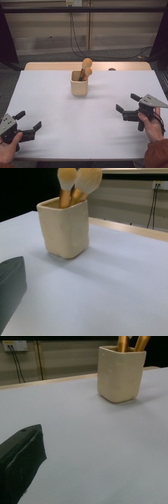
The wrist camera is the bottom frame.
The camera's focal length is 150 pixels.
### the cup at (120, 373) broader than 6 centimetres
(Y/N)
Y

